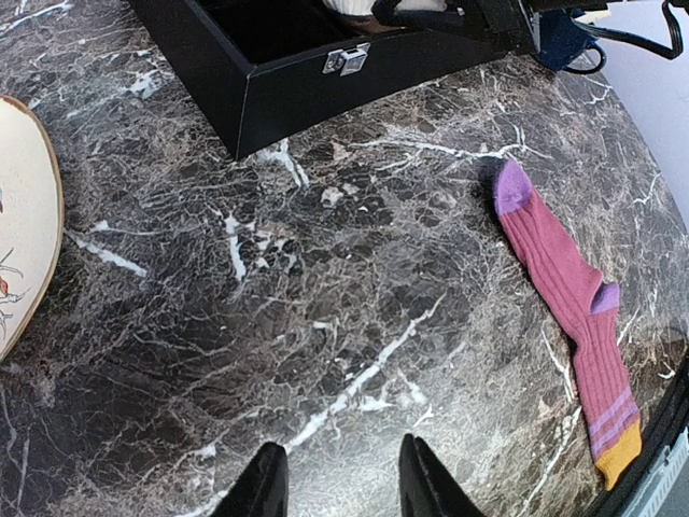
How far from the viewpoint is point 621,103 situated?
0.472 metres

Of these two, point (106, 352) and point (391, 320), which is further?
point (391, 320)

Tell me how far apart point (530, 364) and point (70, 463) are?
12.11 inches

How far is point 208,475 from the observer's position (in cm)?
16.5

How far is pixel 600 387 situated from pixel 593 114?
1.230ft

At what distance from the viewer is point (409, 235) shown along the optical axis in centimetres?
24.4

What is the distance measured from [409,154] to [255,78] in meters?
0.143

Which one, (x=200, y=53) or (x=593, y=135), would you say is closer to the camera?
(x=200, y=53)

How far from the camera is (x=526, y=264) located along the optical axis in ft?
0.867

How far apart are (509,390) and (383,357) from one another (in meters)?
0.104

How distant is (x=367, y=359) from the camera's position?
0.210 m

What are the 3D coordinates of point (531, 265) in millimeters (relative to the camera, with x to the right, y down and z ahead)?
(153, 4, 263)

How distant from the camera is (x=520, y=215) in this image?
0.271 meters

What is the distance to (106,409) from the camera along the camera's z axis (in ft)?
0.520

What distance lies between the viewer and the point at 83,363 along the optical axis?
0.161 m

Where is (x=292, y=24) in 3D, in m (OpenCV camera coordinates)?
(-0.034, -0.186, 0.251)

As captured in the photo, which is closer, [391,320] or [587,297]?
[391,320]

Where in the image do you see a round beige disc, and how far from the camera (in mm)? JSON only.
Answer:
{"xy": [22, 214], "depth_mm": 159}
